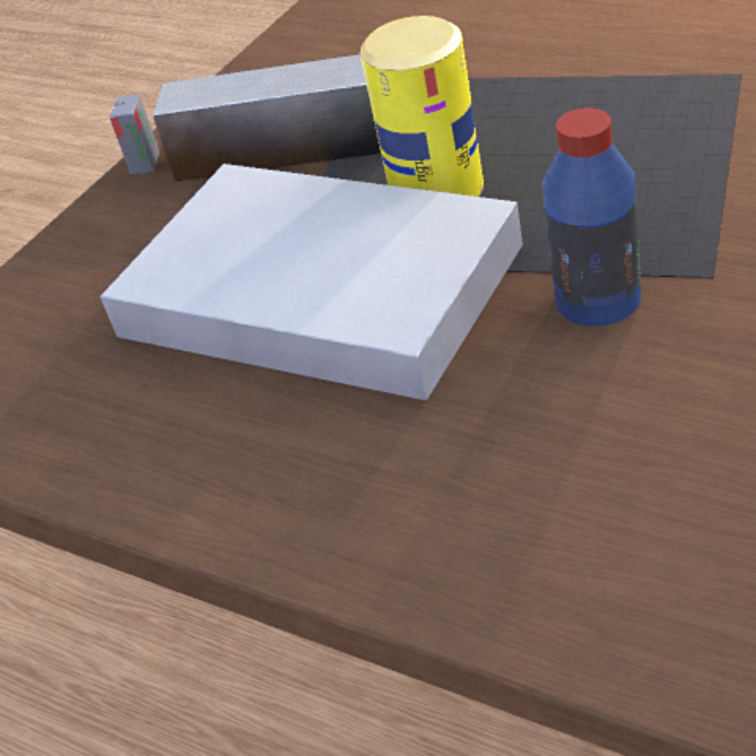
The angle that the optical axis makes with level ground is 41 deg.
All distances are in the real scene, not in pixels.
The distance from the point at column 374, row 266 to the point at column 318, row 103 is 192 millimeters.
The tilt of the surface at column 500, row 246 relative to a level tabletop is 89 deg.
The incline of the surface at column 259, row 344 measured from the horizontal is 90 deg.
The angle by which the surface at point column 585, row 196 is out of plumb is 28 deg.
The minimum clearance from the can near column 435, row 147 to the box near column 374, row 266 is 9 millimeters.
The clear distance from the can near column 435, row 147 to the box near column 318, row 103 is 36 millimeters.
